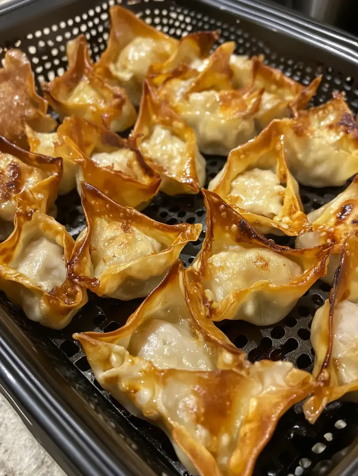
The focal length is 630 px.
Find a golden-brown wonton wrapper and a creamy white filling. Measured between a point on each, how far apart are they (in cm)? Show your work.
Golden-brown wonton wrapper: at (250, 268), depth ≈ 23.8 cm
Creamy white filling: at (171, 345), depth ≈ 22.1 cm
Difference across the image ≈ 4.0 cm
Depth difference = 23.8 − 22.1 = 1.7 cm
Total distance = √(difference across the image² + depth difference²) = √(4.0² + 1.7²) = 4.3 cm
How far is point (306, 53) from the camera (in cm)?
30.3
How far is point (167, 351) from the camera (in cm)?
21.9
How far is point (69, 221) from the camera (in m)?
0.279
